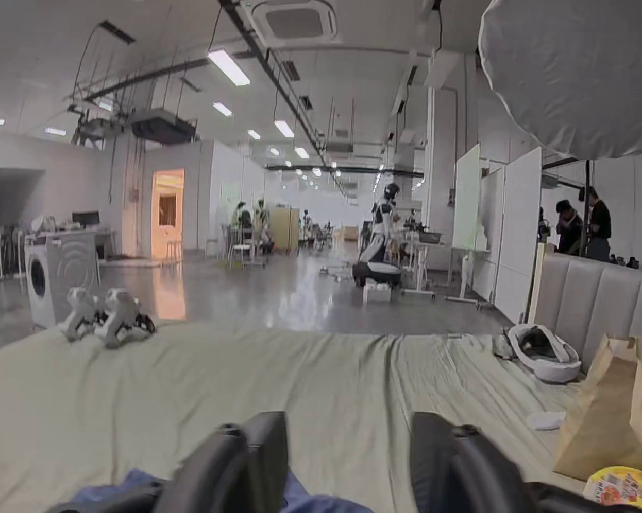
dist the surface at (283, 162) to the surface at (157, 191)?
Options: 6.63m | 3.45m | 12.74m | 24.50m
3.45m
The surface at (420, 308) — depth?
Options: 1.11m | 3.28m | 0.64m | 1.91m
3.28m
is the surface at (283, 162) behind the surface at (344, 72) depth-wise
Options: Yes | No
Yes
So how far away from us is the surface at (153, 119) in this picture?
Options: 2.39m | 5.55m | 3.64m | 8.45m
5.55m
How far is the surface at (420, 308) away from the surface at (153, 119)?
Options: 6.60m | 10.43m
6.60m
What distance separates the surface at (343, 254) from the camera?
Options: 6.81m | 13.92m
6.81m
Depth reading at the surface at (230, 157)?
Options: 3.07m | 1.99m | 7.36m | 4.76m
7.36m
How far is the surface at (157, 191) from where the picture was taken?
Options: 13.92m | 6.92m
6.92m
